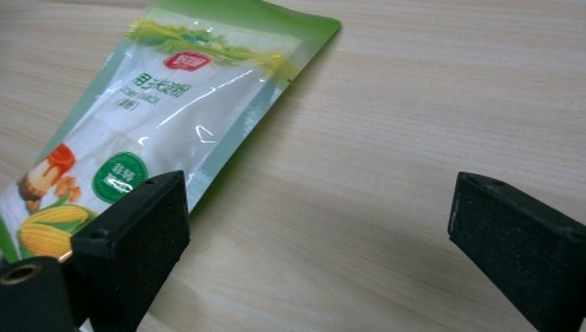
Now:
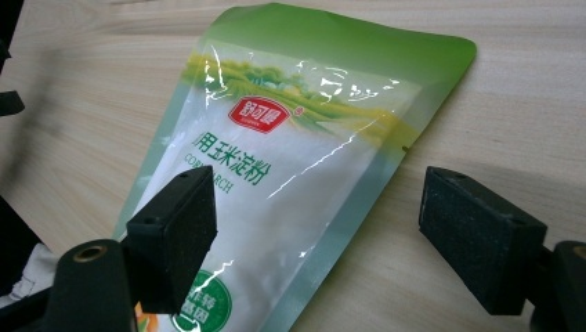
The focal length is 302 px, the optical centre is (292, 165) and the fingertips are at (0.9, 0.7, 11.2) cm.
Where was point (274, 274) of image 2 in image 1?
[185, 162]
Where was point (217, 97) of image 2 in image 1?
[155, 52]
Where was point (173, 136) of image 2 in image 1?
[111, 83]
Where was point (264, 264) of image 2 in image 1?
[178, 153]
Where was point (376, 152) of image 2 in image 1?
[269, 79]
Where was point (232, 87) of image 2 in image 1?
[169, 45]
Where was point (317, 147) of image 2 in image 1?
[228, 75]
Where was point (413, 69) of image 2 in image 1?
[299, 31]
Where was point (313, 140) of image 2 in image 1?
[225, 72]
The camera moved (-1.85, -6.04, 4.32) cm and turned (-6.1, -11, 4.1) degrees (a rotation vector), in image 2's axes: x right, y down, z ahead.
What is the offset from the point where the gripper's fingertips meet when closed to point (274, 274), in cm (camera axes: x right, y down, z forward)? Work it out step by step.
Same point in image 1: (185, 162)
Lens distortion: small
With the camera's turn undone = (185, 162) rotated by (6.1, 11, -4.1) degrees = (245, 136)
Disparity in y = 136 - 274 = -138 px
Pixels from centre = 136 - 165 = -29 px
Depth = (focal length * move down - pixels from centre * move ahead) / disparity = (302 * (-6.04) - (-29) * 4.32) / (-138) = (-1824.08 - (-125.28)) / (-138) = -1698.8 / (-138) = 12.3 cm
Right of the camera = (x - centre x) * depth / focal length = (274 - 292) * 12.3 / 302 = -0.7 cm
Down from the camera = (y - centre y) * depth / focal length = (274 - 165) * 12.3 / 302 = 4.4 cm
From the fingertips = (right, down, depth) - fingertips = (-0.7, 4.4, 12.3) - (0.9, 0.7, 11.2) = (-1.6, 3.7, 1.1) cm
Between the fingers? no
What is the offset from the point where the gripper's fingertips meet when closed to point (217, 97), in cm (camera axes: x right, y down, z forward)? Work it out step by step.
Same point in image 1: (155, 52)
Lens distortion: small
With the camera's turn undone = (155, 52) rotated by (6.1, 11, -4.1) degrees = (207, 31)
Disparity in y = 31 - 97 = -66 px
Pixels from centre = 31 - 165 = -134 px
Depth = (focal length * move down - pixels from centre * move ahead) / disparity = (302 * (-6.04) - (-134) * 4.32) / (-66) = (-1824.08 - (-578.88)) / (-66) = -1245.2 / (-66) = 18.9 cm
Right of the camera = (x - centre x) * depth / focal length = (217 - 292) * 18.9 / 302 = -4.7 cm
Down from the camera = (y - centre y) * depth / focal length = (97 - 165) * 18.9 / 302 = -4.3 cm
From the fingertips = (right, down, depth) - fingertips = (-4.7, -4.3, 18.9) - (0.9, 0.7, 11.2) = (-5.6, -5.0, 7.7) cm
Between the fingers? no
